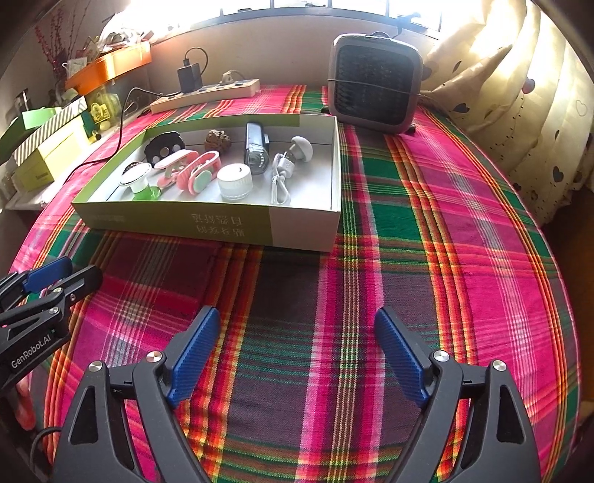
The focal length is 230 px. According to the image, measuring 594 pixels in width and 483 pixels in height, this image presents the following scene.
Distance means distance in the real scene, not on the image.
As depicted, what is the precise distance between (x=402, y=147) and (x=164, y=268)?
278 millimetres

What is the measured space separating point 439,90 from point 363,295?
0.510 meters

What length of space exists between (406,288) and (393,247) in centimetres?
3.2

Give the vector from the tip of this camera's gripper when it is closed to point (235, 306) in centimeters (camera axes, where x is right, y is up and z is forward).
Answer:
(-3.5, 0.4, -0.4)

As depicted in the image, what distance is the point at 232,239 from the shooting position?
14.7 centimetres

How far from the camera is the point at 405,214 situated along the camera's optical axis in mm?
169

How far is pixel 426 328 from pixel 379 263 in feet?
0.170

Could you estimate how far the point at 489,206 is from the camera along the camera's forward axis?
183 mm

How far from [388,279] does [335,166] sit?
0.315 ft

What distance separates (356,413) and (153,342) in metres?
0.119

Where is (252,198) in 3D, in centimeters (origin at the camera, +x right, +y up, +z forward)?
(-3.4, 4.0, 17.6)

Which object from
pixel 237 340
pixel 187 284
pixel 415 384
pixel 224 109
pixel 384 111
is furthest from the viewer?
pixel 224 109

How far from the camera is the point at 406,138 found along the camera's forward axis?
26.3cm

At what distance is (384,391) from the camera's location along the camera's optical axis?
95 millimetres

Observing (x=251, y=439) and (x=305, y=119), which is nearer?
(x=251, y=439)

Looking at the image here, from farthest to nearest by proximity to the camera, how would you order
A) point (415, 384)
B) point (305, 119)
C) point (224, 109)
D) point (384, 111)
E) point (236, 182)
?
point (224, 109)
point (384, 111)
point (305, 119)
point (236, 182)
point (415, 384)

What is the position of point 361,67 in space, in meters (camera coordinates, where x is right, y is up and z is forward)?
(0.079, 0.220, 0.202)

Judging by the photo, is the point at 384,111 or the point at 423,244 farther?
the point at 384,111

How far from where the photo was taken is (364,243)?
0.497 ft

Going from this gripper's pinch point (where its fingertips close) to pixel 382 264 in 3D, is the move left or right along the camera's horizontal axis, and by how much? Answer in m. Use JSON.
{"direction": "right", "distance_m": 0.055}

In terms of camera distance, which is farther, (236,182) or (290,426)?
(236,182)

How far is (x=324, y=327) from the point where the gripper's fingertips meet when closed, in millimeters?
19

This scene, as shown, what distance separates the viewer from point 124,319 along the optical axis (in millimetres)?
116

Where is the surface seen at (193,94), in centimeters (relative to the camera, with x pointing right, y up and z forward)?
(-21.6, 32.8, 36.8)

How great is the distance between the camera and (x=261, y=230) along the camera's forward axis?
0.440 ft

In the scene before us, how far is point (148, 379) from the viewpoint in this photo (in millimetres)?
54

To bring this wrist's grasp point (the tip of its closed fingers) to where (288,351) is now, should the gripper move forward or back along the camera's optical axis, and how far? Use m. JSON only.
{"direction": "back", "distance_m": 0.019}
